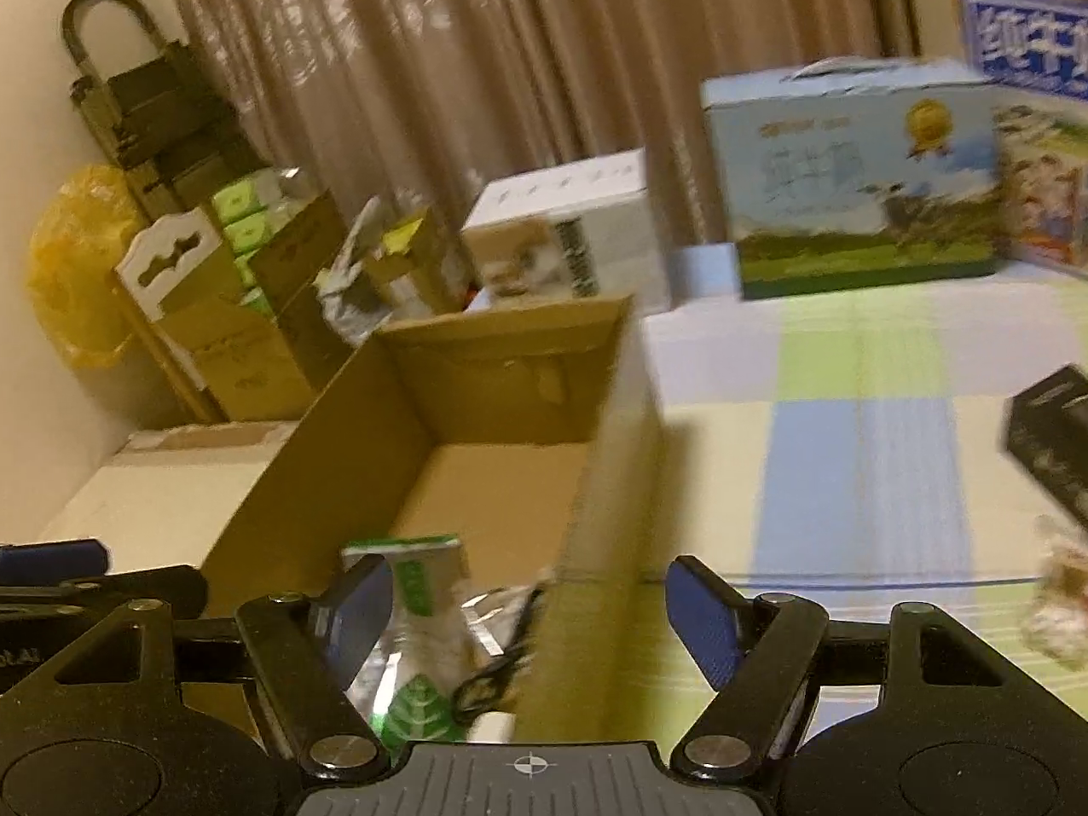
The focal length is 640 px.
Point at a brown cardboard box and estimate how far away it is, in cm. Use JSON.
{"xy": [510, 431], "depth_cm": 52.4}
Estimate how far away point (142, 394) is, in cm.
150.7
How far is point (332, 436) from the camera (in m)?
0.441
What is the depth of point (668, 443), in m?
0.483
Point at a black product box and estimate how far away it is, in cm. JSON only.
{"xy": [1073, 438], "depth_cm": 29.5}
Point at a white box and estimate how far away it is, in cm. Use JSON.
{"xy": [566, 231], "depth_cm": 58.3}
